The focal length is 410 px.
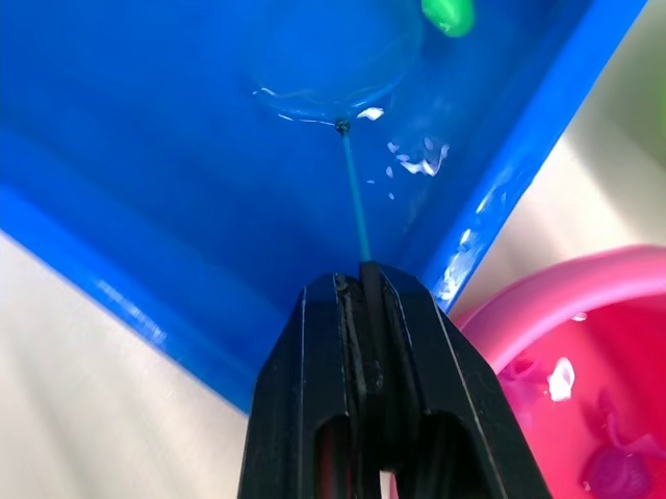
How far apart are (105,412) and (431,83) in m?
0.192

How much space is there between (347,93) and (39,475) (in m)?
0.203

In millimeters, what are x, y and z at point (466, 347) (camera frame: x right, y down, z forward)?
(21, 16, 64)

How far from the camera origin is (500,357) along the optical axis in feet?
0.309

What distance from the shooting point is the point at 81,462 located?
6.76 inches

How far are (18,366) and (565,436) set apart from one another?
9.04 inches

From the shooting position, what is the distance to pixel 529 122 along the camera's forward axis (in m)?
0.098

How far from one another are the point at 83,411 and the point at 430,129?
7.37 inches

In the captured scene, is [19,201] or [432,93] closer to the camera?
[19,201]

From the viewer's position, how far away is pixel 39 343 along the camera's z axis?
175 mm

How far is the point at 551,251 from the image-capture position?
171mm

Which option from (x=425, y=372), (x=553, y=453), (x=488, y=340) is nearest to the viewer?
(x=425, y=372)

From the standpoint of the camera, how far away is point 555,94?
0.098 meters

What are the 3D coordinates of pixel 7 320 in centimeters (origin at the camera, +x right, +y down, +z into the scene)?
(-14.4, 3.3, 17.7)

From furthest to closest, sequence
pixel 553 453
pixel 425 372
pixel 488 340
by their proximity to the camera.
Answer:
pixel 553 453
pixel 488 340
pixel 425 372

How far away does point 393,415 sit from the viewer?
0.062 meters

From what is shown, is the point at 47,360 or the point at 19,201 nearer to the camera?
the point at 19,201

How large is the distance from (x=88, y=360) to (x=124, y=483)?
0.055 m

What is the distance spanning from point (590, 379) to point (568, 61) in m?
0.120

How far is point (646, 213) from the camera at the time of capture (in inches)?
6.77

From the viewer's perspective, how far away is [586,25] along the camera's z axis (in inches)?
3.85

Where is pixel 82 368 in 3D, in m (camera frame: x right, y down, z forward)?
(-0.108, 0.053, 0.174)

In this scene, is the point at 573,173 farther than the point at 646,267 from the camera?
Yes
